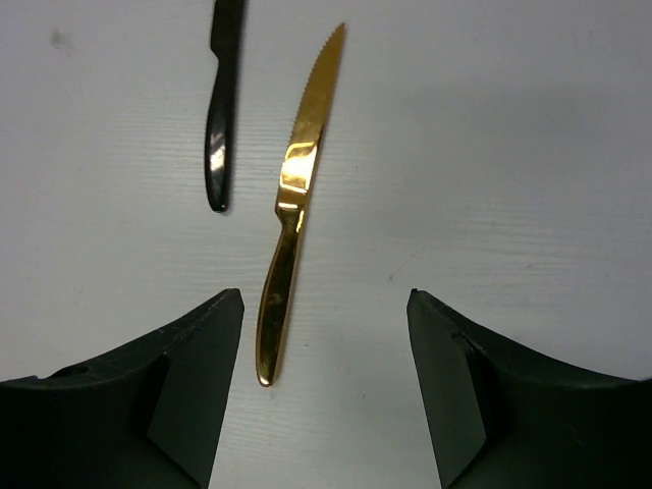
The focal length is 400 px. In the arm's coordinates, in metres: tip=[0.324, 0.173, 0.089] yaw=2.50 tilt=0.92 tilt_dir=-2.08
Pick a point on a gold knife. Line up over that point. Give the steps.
Gold knife: pixel (296, 194)
Where the gripper would land: (349, 287)
Offset right in the picture ≈ -0.030 m
Offset up in the picture ≈ 0.055 m
Picture right, in the arm's axes = (cos(yaw), sin(yaw)) = (cos(2.50), sin(2.50)) = (-0.801, 0.598)
Picture up, in the arm's axes = (-sin(yaw), cos(yaw)) = (-0.598, -0.801)
Move = offset right × picture right + offset up × picture up = -0.030 × (-0.801, 0.598) + 0.055 × (-0.598, -0.801) = (-0.009, -0.062) m
Goal = tip + move = (0.324, 0.173) + (-0.009, -0.062) = (0.315, 0.111) m
Length of the move = √((-0.009)² + (-0.062)²) = 0.063 m
Lined up already (within 0.02 m)? 0.063 ≥ 0.02, so no
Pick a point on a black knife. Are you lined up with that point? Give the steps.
Black knife: pixel (218, 123)
Where the gripper would land: (349, 287)
Offset right in the picture ≈ -0.078 m
Offset up in the picture ≈ 0.099 m
Picture right, in the arm's axes = (cos(yaw), sin(yaw)) = (cos(2.50), sin(2.50)) = (-0.801, 0.598)
Picture up, in the arm's axes = (-sin(yaw), cos(yaw)) = (-0.598, -0.801)
Move = offset right × picture right + offset up × picture up = -0.078 × (-0.801, 0.598) + 0.099 × (-0.598, -0.801) = (0.003, -0.126) m
Goal = tip + move = (0.324, 0.173) + (0.003, -0.126) = (0.327, 0.047) m
Length of the move = √(0.003² + (-0.126)²) = 0.126 m
Lined up (within 0.02 m)? 0.126 ≥ 0.02, so no
